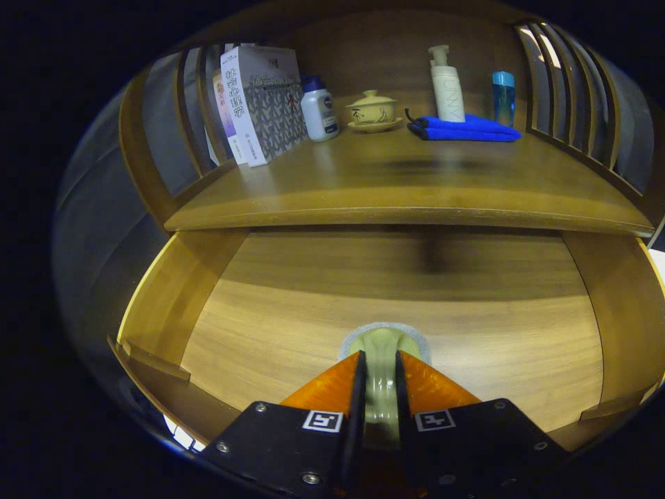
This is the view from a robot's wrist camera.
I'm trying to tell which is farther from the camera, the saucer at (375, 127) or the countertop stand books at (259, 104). the saucer
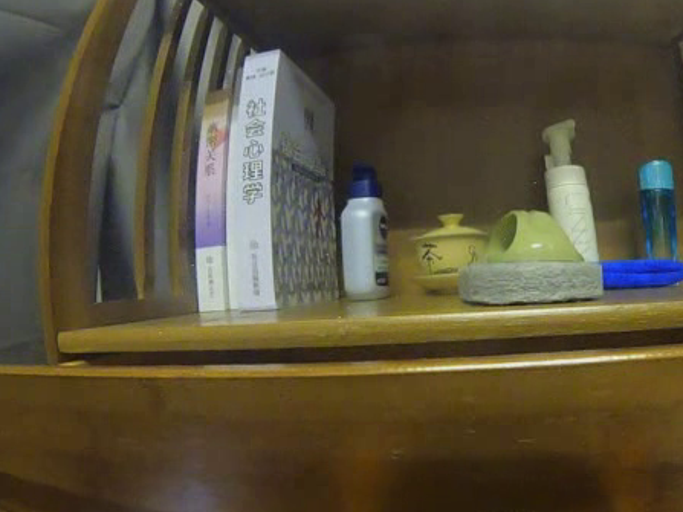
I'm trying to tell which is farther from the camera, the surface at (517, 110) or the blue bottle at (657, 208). the surface at (517, 110)
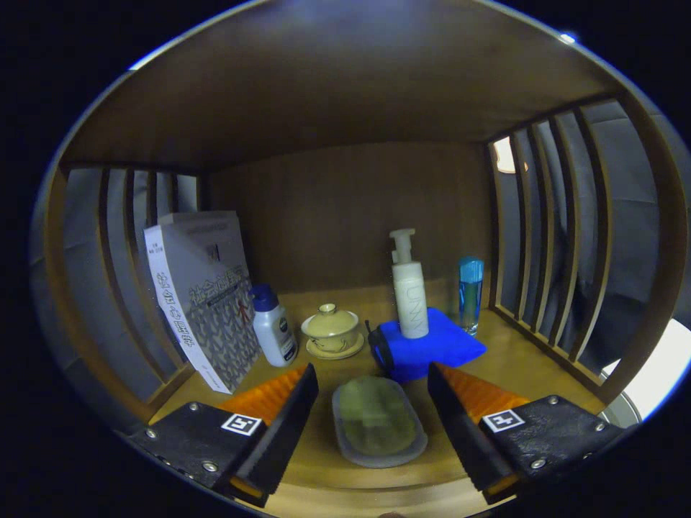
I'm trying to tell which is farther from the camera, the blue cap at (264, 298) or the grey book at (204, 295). the blue cap
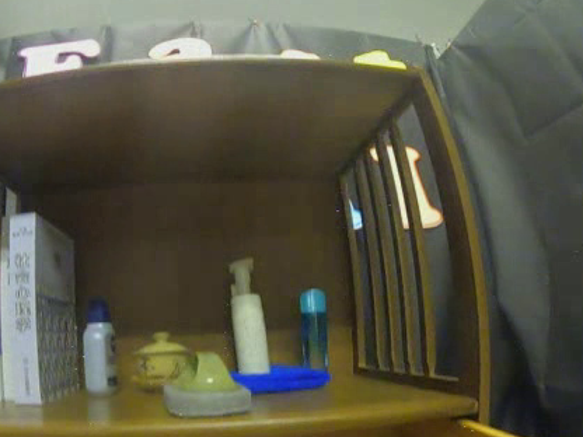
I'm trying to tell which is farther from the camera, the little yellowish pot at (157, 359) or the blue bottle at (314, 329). the blue bottle
